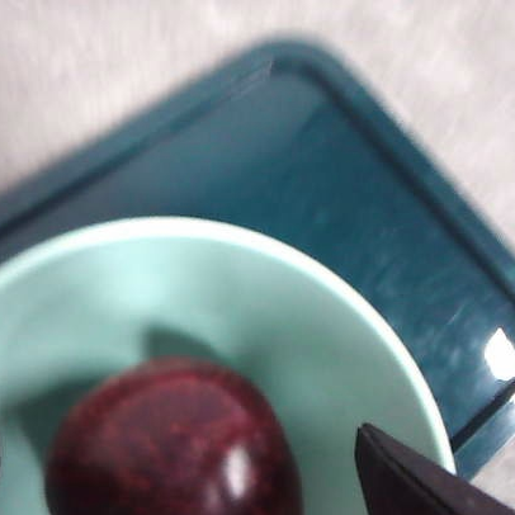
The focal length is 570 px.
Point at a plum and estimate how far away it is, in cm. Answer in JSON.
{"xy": [178, 483], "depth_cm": 11.5}
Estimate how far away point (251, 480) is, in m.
0.119
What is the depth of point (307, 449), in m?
0.160
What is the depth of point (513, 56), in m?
0.240
